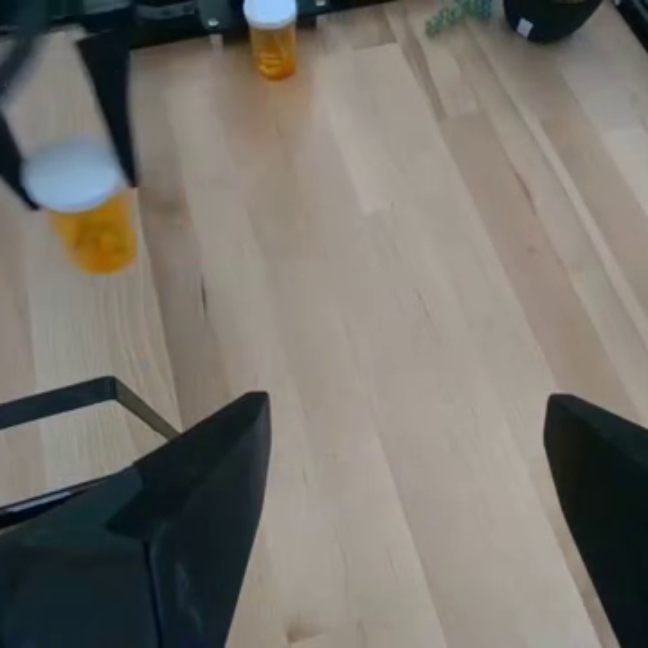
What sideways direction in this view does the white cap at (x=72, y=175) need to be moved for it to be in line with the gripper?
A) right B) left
A
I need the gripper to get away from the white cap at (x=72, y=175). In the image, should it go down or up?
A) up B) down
B
